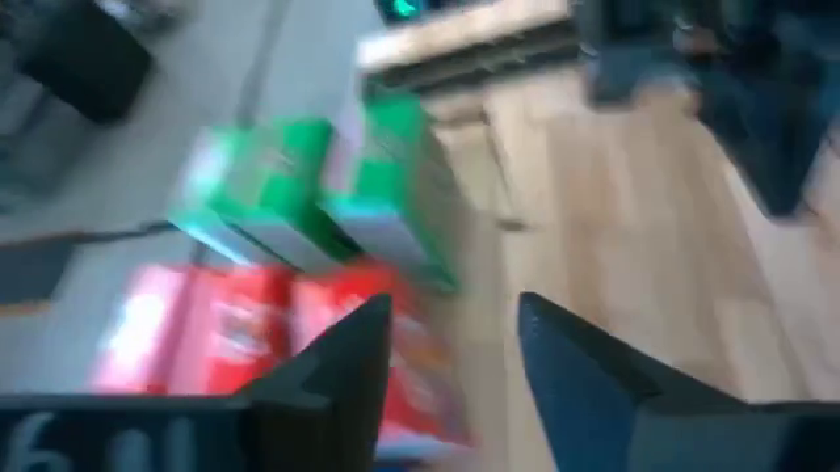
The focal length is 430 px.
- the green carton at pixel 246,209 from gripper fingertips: 17.2 centimeters
